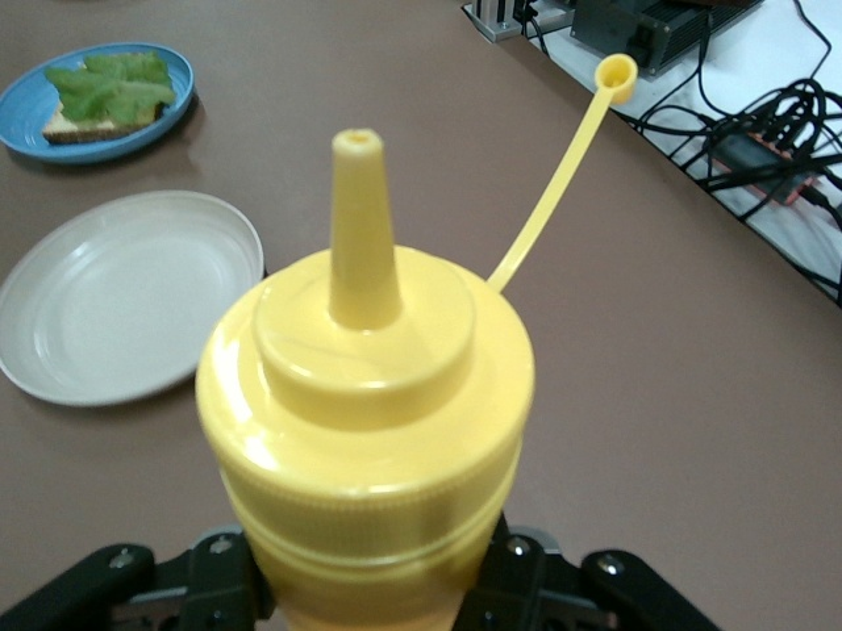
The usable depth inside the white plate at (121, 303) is 0.020 metres.
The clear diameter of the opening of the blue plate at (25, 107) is 0.189 metres.
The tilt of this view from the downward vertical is 34°.
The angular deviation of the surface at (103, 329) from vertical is 90°.
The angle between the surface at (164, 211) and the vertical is 61°.
